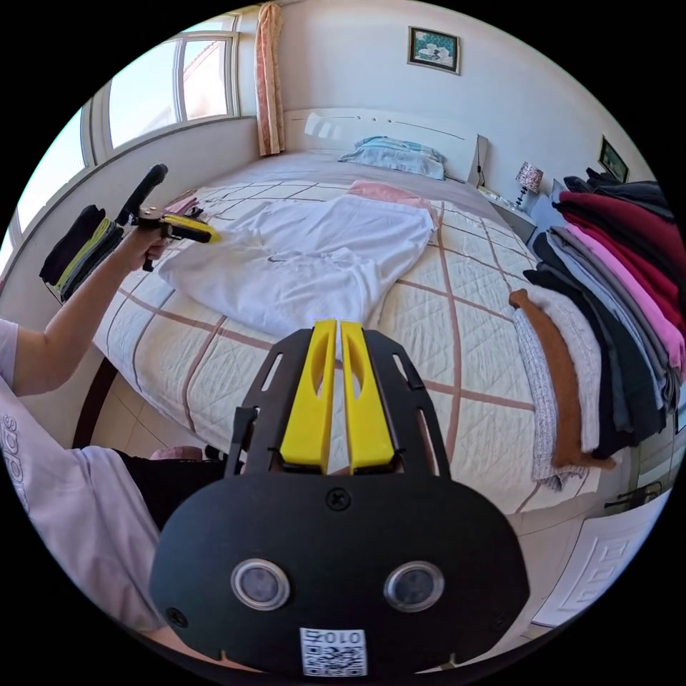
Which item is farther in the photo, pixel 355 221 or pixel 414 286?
pixel 355 221

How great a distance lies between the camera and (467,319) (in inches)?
12.67

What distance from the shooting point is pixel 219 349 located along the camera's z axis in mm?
271

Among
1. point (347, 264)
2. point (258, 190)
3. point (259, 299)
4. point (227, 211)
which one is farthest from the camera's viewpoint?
point (258, 190)

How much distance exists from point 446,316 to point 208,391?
40.2 centimetres

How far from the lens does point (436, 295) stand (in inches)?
13.75

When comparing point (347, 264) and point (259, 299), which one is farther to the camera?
point (347, 264)

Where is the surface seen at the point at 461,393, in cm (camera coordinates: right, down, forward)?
(16.7, 6.0, 24.8)

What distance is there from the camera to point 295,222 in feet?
1.576

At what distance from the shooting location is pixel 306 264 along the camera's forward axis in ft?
1.236

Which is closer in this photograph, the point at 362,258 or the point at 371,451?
the point at 371,451

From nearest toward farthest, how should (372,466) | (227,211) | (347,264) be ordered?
(372,466) → (347,264) → (227,211)

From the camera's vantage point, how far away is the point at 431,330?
30.2cm

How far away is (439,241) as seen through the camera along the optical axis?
0.468m

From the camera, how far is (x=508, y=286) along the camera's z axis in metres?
0.388

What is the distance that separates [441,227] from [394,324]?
0.483 metres

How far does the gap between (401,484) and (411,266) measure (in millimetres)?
422

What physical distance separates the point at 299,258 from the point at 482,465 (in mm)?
478

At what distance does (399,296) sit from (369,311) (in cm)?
7.7

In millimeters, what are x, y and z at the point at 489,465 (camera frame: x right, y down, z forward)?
(196, 154, 198)

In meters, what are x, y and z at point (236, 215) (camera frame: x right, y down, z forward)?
(-0.363, -0.458, 0.532)

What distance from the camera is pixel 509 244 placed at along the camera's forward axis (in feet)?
1.772

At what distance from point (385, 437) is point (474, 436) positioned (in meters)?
0.237
